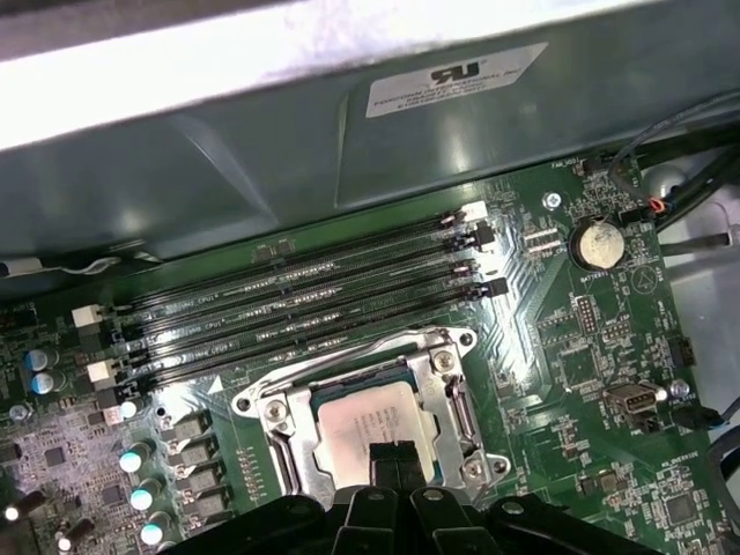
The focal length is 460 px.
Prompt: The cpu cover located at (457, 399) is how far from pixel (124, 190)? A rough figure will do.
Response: 0.14 m

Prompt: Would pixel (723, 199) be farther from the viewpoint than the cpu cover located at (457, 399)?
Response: Yes

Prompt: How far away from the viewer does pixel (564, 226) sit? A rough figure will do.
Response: 0.20 m

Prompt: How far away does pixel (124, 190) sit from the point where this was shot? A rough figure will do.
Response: 0.10 m

